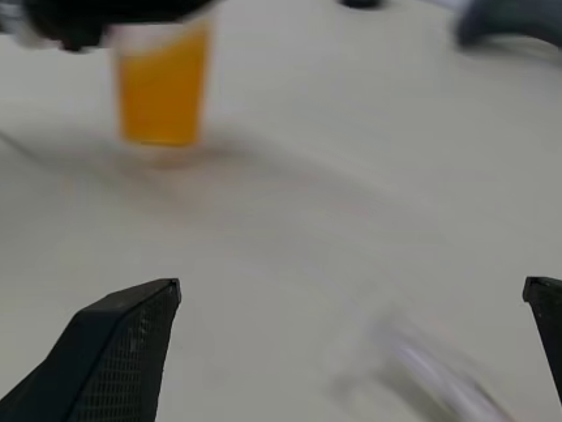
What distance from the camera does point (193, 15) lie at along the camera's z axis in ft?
0.958

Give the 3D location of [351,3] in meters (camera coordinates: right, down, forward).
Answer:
(0.090, -0.260, 0.659)

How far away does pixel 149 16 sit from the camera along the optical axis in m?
0.284

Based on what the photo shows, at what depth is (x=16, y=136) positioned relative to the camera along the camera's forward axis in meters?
0.391

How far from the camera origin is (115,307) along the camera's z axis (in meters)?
0.078

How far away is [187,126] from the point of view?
0.365m

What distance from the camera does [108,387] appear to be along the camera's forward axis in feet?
0.225

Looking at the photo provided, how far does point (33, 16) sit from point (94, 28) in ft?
0.099

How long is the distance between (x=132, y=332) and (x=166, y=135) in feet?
0.985

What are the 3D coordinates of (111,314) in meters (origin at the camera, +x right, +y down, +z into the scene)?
(-0.025, 0.015, 0.075)

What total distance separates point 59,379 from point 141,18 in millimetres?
257

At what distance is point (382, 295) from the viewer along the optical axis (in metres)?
0.283

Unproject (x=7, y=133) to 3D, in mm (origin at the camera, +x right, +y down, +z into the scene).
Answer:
(-203, -57, 393)

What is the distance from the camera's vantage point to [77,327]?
0.073m

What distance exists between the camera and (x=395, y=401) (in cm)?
23.3
